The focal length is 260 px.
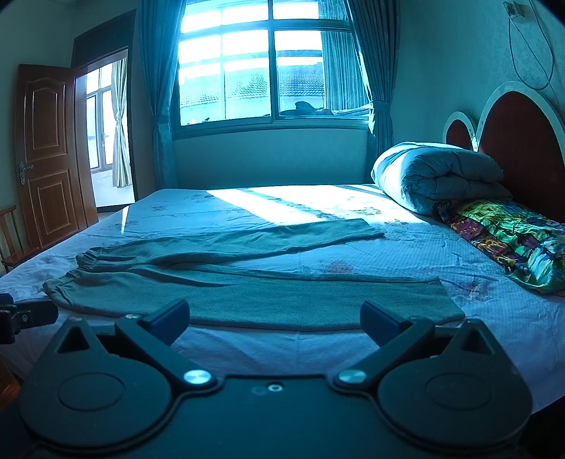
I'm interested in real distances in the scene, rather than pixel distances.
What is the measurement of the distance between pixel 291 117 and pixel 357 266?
1753 mm

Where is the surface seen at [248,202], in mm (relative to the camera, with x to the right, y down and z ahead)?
(-131, -176, 1187)

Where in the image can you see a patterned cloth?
(512,240)

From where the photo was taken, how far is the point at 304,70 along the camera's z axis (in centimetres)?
193.2

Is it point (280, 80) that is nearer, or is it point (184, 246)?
point (184, 246)

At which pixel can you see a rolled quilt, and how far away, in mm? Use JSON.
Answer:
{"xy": [438, 177], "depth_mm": 886}

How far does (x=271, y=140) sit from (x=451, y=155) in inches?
54.76

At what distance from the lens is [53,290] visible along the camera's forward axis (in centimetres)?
44.6

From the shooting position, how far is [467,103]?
1128 mm

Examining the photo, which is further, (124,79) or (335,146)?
(124,79)

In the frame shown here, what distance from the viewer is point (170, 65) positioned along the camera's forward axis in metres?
1.642

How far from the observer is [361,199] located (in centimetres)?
118.5

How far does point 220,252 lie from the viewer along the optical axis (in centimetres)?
66.4

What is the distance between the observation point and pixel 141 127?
1874mm

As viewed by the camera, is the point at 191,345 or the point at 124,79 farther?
the point at 124,79

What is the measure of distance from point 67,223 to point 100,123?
229.3 centimetres

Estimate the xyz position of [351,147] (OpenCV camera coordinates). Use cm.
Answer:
(59.3, -74.6, 195.0)

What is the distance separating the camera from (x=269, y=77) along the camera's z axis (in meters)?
1.851

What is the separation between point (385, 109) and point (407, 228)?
1411mm
